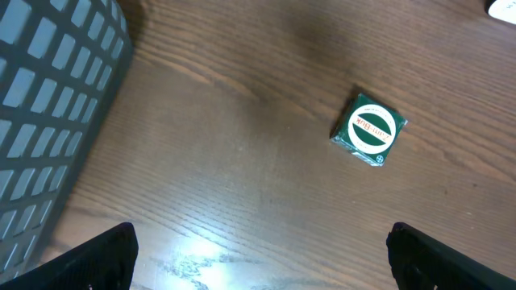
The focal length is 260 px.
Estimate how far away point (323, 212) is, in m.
0.315
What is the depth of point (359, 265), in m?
0.311
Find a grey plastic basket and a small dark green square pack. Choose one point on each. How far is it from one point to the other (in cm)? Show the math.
Grey plastic basket: at (67, 48), depth ≈ 19.9 cm
Small dark green square pack: at (366, 133), depth ≈ 29.8 cm
Gap in the image plane ≈ 27.6 cm
Depth gap = 29.8 - 19.9 = 9.9 cm
Straight-line distance = √(gap in the image plane² + depth gap²) = √(27.6² + 9.9²) = 29.3 cm
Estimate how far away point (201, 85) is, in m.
0.322
